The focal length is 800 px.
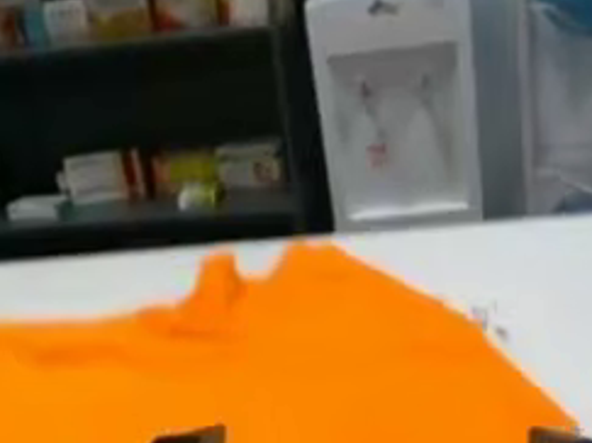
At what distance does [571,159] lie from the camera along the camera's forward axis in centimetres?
188.7

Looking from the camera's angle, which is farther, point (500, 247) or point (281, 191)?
point (281, 191)

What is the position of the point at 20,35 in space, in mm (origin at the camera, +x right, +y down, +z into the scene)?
(-636, -431, 1905)

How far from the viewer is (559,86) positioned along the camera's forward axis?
72.43 inches

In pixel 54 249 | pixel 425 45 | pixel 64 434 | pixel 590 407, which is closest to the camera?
pixel 590 407

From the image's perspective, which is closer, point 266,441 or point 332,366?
point 266,441

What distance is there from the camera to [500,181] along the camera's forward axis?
1.95 metres

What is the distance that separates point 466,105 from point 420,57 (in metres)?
0.13

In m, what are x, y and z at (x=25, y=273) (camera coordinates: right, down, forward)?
(-0.195, 0.038, 0.587)

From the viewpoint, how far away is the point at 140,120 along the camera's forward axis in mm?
2006

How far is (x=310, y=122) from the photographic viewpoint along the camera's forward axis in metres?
1.89

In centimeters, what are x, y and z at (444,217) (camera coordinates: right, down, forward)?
(30.1, -0.7, 159.5)

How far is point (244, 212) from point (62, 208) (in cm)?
49.3

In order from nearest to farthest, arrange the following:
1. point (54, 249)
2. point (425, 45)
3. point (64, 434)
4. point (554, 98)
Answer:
point (64, 434), point (425, 45), point (554, 98), point (54, 249)

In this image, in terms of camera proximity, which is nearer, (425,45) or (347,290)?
(347,290)

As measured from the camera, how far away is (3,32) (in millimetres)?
1901

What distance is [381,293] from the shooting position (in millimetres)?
468

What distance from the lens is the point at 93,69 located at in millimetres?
1977

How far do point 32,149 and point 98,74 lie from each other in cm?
28.1

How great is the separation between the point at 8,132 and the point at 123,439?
1.85m

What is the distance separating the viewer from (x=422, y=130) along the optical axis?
61.40 inches

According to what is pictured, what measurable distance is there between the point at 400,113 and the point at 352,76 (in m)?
0.12

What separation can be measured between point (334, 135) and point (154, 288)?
1.09 metres
